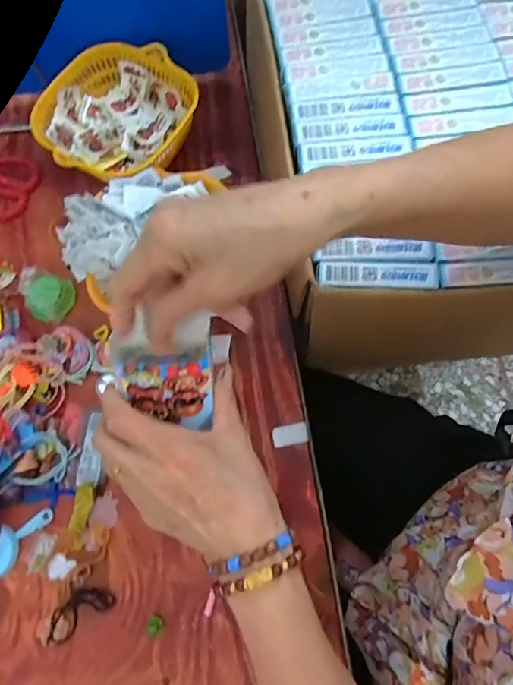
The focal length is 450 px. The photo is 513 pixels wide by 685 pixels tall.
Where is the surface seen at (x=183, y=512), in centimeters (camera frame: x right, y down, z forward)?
(-4.7, 10.9, 28.8)

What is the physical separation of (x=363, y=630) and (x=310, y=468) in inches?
5.96

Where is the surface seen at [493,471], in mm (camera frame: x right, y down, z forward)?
(221, 120, 418)

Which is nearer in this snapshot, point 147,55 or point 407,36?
point 407,36

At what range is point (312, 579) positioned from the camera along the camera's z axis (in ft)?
1.227

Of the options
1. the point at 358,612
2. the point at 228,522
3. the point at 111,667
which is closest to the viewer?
the point at 228,522

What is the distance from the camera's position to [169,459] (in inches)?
11.00

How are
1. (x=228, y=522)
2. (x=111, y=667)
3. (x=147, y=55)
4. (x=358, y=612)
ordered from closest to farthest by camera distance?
(x=228, y=522)
(x=111, y=667)
(x=358, y=612)
(x=147, y=55)

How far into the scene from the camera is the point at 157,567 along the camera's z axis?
15.11 inches

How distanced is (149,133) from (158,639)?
480 millimetres

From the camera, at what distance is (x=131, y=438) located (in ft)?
0.937

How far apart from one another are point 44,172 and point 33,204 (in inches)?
1.52

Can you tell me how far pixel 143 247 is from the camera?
235 mm

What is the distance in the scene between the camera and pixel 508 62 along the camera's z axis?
38.4 centimetres

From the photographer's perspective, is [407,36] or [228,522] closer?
[228,522]

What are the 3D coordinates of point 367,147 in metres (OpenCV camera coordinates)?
(0.090, -0.158, 0.366)

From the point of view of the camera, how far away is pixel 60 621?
369 millimetres

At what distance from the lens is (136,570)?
38.1 cm

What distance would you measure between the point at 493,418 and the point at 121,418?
97.0 cm

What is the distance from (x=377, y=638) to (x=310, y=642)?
0.166m

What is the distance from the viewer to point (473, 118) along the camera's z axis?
36.9cm

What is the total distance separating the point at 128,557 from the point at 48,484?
0.097m

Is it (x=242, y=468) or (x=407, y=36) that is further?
(x=407, y=36)
